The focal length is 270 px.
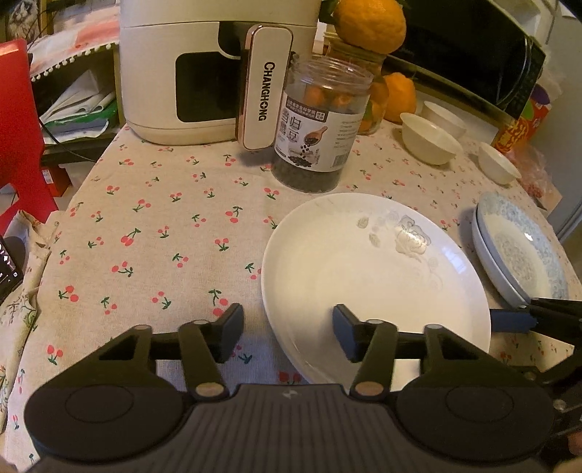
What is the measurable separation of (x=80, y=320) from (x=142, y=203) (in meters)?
0.112

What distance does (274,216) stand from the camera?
8.71 inches

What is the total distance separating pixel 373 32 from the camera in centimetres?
23.4

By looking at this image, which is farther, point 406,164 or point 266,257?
point 406,164

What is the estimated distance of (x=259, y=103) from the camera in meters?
0.199

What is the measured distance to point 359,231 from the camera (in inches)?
8.48

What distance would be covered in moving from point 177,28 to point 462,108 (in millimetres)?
646

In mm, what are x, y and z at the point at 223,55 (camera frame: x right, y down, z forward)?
(-58, -174, 195)

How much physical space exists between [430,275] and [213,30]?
0.917 ft

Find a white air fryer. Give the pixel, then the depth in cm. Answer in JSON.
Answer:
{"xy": [218, 73], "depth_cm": 20.9}

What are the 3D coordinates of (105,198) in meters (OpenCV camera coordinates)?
(-0.166, -0.044, 0.202)

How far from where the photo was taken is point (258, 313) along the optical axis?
0.542 feet

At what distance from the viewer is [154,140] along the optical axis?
0.848 ft

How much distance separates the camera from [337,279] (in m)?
0.188

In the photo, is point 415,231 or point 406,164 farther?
point 406,164

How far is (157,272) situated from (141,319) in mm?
36

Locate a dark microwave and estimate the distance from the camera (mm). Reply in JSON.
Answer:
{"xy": [469, 51], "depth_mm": 348}

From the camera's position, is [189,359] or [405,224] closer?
[189,359]

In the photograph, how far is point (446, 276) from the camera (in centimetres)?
19.5
